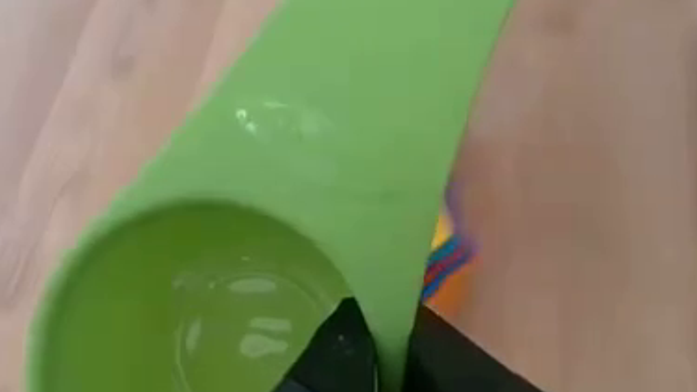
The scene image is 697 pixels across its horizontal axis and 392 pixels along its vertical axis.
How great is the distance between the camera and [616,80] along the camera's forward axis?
26.2 cm

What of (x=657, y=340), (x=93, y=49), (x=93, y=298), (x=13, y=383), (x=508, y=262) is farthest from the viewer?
(x=93, y=49)

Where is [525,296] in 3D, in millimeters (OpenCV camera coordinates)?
(67, 38, 229)

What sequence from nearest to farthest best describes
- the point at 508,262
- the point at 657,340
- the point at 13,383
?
the point at 657,340, the point at 508,262, the point at 13,383

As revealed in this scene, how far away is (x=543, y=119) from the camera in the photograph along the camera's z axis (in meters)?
0.262

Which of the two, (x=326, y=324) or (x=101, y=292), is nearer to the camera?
(x=326, y=324)

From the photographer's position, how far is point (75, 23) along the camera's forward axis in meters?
0.375

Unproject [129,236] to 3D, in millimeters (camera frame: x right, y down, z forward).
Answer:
(-42, 8, 114)

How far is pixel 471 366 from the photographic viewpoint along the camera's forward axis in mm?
76

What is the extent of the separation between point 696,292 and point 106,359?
7.76 inches

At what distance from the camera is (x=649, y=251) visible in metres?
0.225

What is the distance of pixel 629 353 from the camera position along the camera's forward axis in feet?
0.692

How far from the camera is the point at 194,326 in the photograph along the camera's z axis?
0.124 metres

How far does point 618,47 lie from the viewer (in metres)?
0.269

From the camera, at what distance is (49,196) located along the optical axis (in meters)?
0.315

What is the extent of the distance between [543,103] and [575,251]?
0.229ft

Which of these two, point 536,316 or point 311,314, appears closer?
point 311,314

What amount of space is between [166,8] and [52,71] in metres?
0.079

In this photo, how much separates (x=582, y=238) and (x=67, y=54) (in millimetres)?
308

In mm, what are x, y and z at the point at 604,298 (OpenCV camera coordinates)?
(93, 38, 222)

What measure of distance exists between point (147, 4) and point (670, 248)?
1.012 feet

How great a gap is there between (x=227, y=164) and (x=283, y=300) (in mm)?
30
